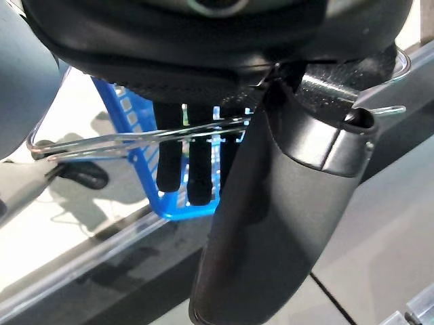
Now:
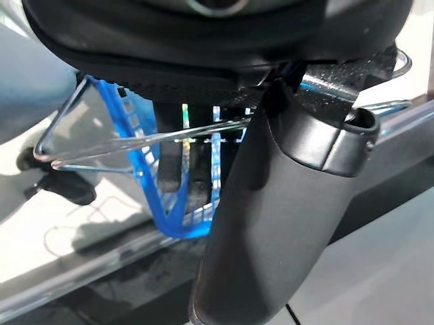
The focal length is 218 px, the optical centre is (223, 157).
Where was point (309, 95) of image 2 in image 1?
on the gripper
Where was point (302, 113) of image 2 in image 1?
on the gripper
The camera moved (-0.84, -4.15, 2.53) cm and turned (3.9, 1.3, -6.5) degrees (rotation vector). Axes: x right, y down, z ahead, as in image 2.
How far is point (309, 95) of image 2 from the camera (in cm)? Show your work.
Same point in image 1: it moves with the camera, so can't triangulate
Depth by eye: about 6.0 cm
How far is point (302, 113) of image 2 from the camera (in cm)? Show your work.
Same point in image 1: it moves with the camera, so can't triangulate
Depth by eye: about 5.9 cm
